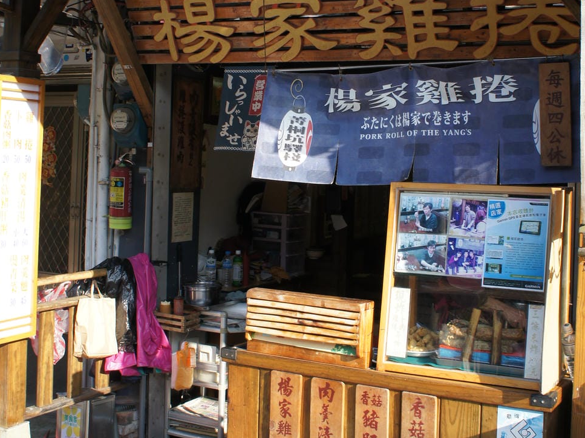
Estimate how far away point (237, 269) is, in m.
4.868
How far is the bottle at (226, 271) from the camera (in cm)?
492.0
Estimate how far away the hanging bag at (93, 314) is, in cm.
408.0
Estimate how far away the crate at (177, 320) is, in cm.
434.0
